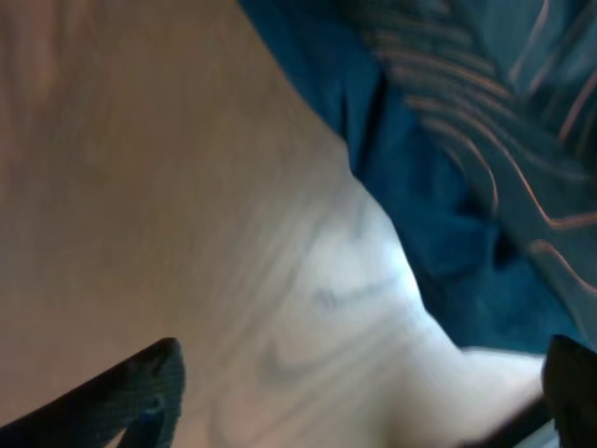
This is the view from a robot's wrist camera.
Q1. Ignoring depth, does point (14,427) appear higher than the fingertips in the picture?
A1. No.

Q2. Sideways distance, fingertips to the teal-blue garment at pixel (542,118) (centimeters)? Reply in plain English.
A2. 7.5cm to the right, roughly.

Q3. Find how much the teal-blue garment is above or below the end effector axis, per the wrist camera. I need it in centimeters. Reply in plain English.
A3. Looks like 4.1cm up.

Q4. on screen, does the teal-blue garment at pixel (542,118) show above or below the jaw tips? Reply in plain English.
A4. In the photo, the teal-blue garment at pixel (542,118) is above the jaw tips.

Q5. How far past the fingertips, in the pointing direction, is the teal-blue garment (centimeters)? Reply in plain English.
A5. Around 9.9cm forward.

